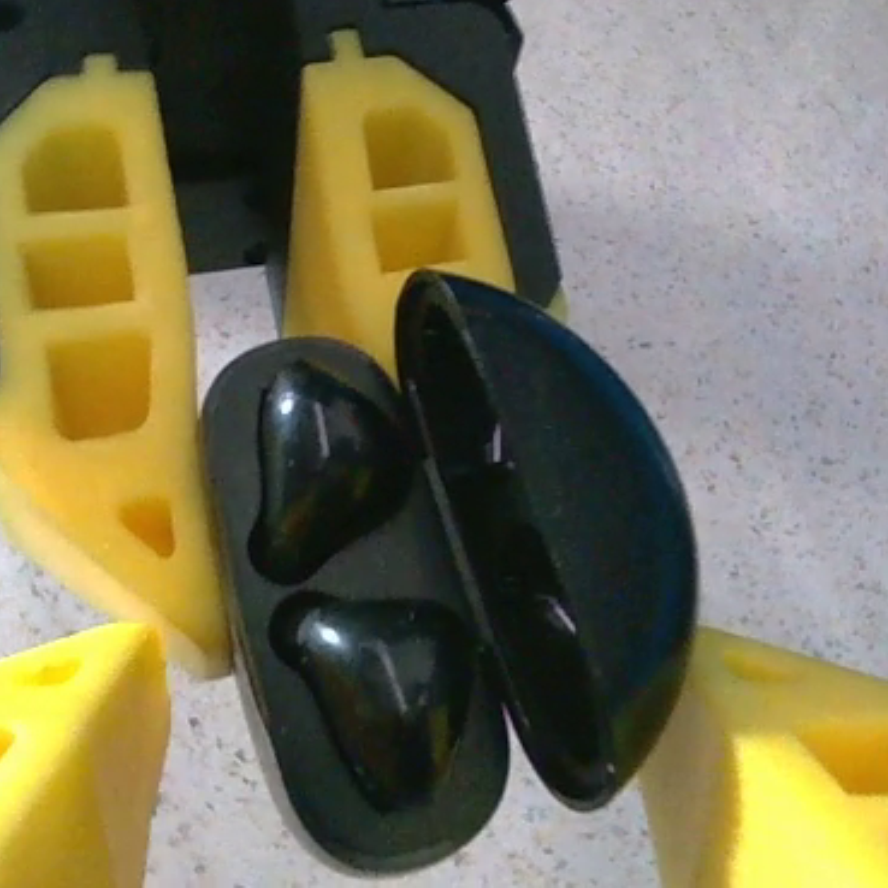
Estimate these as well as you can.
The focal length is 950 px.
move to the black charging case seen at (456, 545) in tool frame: right 0.5cm / up 1.6cm / forward 0.0cm
